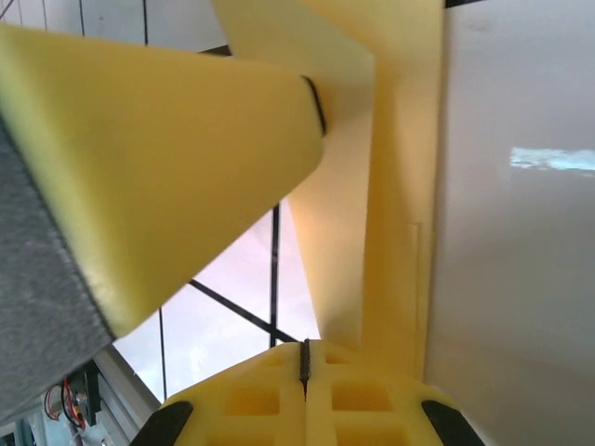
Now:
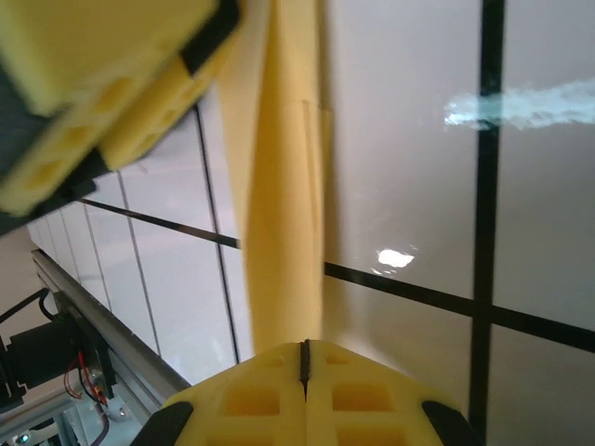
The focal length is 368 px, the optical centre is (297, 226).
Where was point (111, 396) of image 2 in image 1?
[93, 423]
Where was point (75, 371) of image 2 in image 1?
[58, 390]
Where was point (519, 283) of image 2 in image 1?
out of view
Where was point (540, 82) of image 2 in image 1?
out of view
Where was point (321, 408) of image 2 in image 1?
on the gripper
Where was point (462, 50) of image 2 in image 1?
out of view
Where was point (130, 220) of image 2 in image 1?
hidden
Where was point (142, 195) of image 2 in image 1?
hidden
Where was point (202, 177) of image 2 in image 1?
[266, 267]
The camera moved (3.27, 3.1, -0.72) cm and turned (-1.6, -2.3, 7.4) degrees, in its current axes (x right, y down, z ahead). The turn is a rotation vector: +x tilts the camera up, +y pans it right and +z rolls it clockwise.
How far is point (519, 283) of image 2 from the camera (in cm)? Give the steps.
In image 1: out of view, so can't triangulate
Estimated depth ≈ 6.8 cm
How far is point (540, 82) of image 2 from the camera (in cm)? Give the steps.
In image 1: out of view, so can't triangulate
Estimated depth ≈ 5.8 cm
